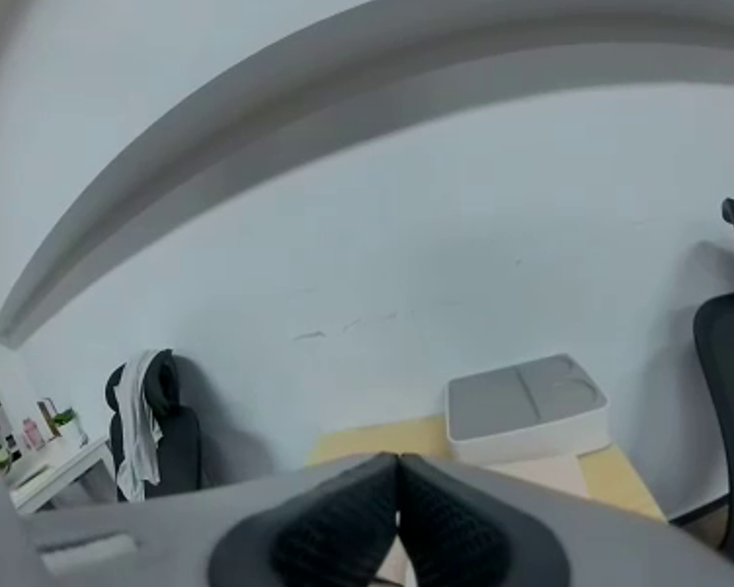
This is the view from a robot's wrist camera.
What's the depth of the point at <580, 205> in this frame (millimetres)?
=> Approx. 481 millimetres.
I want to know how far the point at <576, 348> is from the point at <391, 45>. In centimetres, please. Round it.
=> Approx. 73 centimetres.
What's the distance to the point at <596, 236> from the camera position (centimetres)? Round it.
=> Approx. 48 centimetres.
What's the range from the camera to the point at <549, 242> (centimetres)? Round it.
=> Approx. 51 centimetres.
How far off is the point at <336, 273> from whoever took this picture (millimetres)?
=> Approx. 630 millimetres.
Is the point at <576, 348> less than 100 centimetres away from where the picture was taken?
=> Yes.
